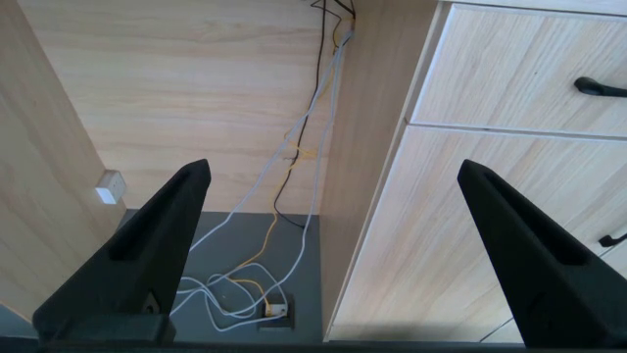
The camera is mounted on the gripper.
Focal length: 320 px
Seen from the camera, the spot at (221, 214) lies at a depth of 1.268 meters.
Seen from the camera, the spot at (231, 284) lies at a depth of 1.109 meters.
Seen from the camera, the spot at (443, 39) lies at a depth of 0.323 meters.
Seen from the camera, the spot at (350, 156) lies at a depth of 0.708 meters.
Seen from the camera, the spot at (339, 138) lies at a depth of 0.851 meters.
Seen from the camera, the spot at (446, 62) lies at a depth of 0.340 meters.
